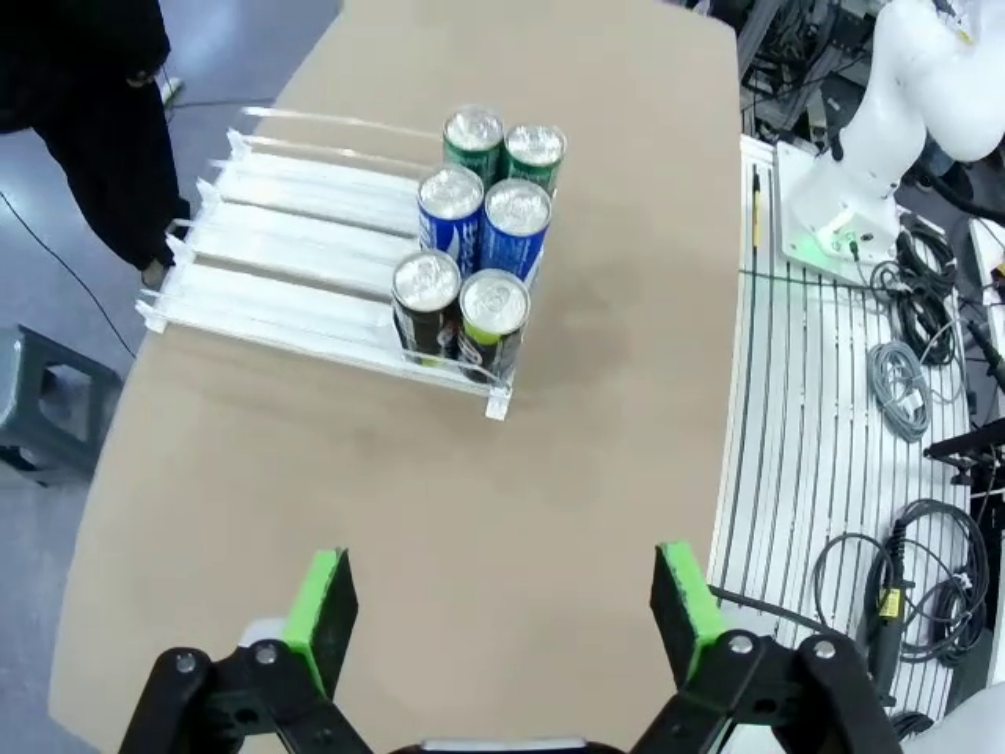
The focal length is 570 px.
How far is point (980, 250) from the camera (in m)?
0.81
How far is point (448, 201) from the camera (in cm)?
41.7
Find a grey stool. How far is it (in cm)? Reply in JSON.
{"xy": [40, 448], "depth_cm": 101.1}
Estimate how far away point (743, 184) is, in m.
0.82
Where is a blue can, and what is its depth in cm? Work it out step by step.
Position in the image: (451, 195)
Endpoints: (419, 217), (479, 222)
Span in pixels = sqrt((479 - 419)^2 + (222 - 217)^2) = 60 px
True span: about 4.6 cm
Distance from the camera = focal length * true span / span in pixels = 570 * 4.6 / 60 = 43.7 cm
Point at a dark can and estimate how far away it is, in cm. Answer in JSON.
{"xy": [493, 294], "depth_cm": 41.4}
